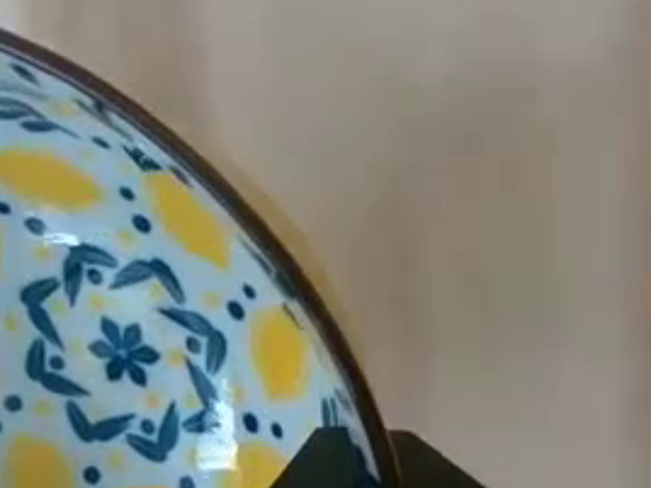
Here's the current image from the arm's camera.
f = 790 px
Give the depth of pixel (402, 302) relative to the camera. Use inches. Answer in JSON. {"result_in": 6.7}
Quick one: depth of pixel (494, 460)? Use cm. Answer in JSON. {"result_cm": 16.7}
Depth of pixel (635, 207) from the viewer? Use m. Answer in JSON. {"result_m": 0.152}
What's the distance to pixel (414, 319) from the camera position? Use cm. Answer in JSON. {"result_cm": 16.9}
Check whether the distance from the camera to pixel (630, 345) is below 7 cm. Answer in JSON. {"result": false}
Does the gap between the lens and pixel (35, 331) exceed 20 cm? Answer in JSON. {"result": false}
